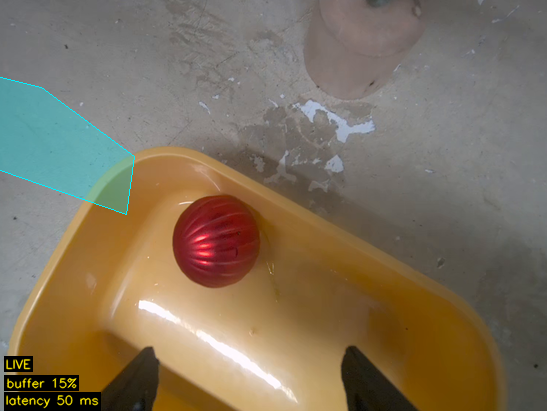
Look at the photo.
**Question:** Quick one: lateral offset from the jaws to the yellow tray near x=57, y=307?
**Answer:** left: 11.2 cm

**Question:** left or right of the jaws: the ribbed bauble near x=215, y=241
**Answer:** left

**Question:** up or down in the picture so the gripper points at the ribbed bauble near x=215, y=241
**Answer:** up

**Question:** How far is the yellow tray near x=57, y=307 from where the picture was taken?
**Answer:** approx. 14.3 cm

